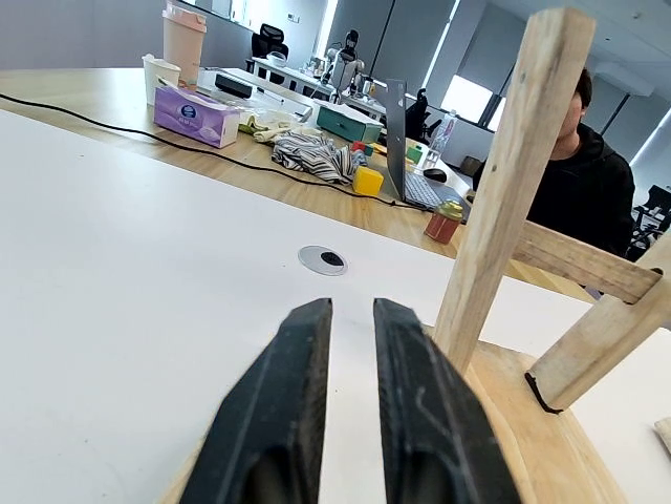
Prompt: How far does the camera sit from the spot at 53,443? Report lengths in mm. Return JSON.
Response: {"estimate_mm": 148}

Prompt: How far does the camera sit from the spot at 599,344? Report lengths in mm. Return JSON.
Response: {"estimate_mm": 223}

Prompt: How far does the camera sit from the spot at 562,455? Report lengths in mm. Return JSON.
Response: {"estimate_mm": 213}

